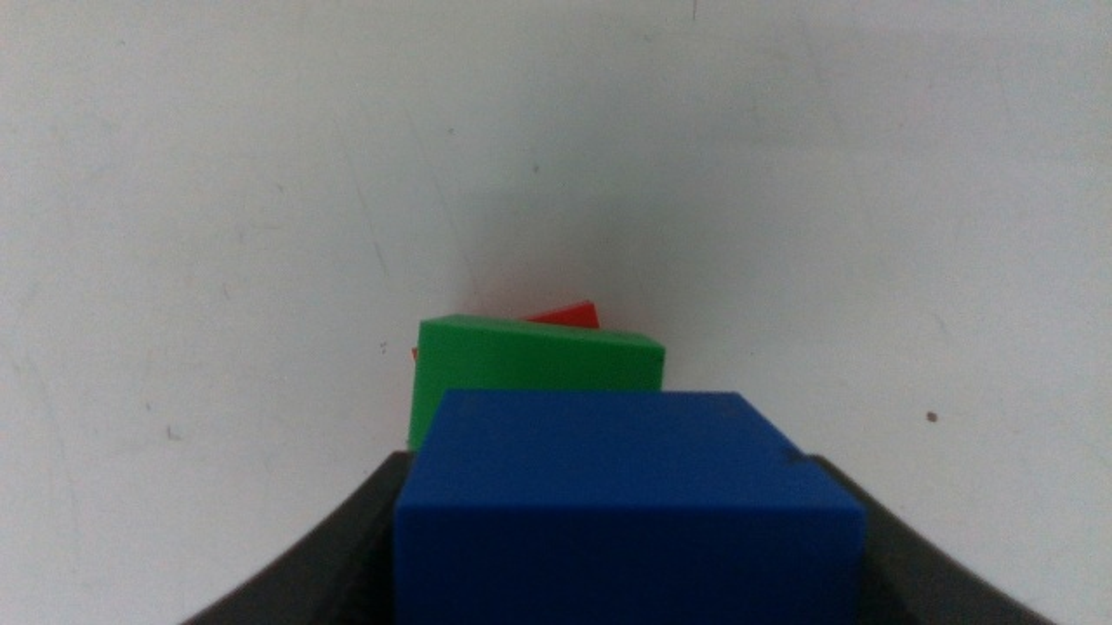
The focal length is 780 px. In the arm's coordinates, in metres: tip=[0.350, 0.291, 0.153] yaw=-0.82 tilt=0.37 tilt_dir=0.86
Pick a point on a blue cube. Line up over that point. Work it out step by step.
Blue cube: at (603, 506)
Going straight down, the gripper lands at: (600, 520)
Gap right in the picture ≈ 0.001 m
Gap up in the picture ≈ 0.002 m
Picture right, in the arm's axes = (cos(yaw), sin(yaw)) = (cos(-0.82), sin(-0.82)) = (0.682, -0.731)
Picture up, in the arm's axes = (-sin(yaw), cos(yaw)) = (0.731, 0.682)
Move = gap right · picture right + gap up · picture up = 0.001 · (0.682, -0.731) + 0.002 · (0.731, 0.682) = (0.002, 0.001) m
Goal = tip + move = (0.350, 0.291) + (0.002, 0.001) = (0.352, 0.292) m
Distance to move = √(0.002² + 0.001²) = 0.002 m
Lined up before the move (within 0.02 m)? 0.002 < 0.02, so yes
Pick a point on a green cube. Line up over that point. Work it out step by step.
Green cube: at (483, 353)
Going straight down, the gripper lands at: (600, 520)
Gap right in the picture ≈ -0.028 m
Gap up in the picture ≈ 0.022 m
Picture right, in the arm's axes = (cos(yaw), sin(yaw)) = (cos(-0.82), sin(-0.82)) = (0.682, -0.731)
Picture up, in the arm's axes = (-sin(yaw), cos(yaw)) = (0.731, 0.682)
Move = gap right · picture right + gap up · picture up = -0.028 · (0.682, -0.731) + 0.022 · (0.731, 0.682) = (-0.003, 0.035) m
Goal = tip + move = (0.350, 0.291) + (-0.003, 0.035) = (0.347, 0.326) m
Distance to move = √((-0.003)² + 0.035²) = 0.035 m
Lined up before the move (within 0.02 m)? 0.035 ≥ 0.02, so no
